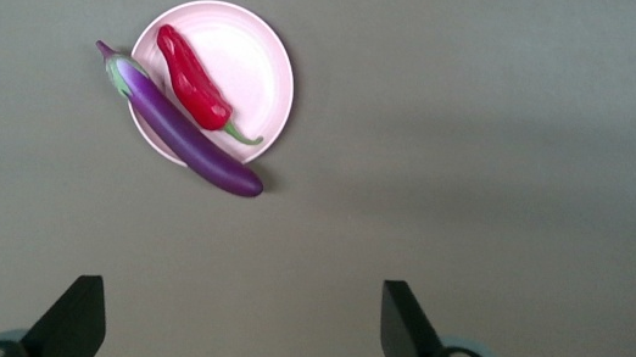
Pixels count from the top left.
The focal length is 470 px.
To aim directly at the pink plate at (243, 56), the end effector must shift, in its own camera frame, up.
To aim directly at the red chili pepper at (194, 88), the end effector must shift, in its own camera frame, up.
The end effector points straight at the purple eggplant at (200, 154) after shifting 0.071 metres to the left and 0.003 metres up.
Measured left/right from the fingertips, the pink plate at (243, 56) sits 0.026 metres to the left.
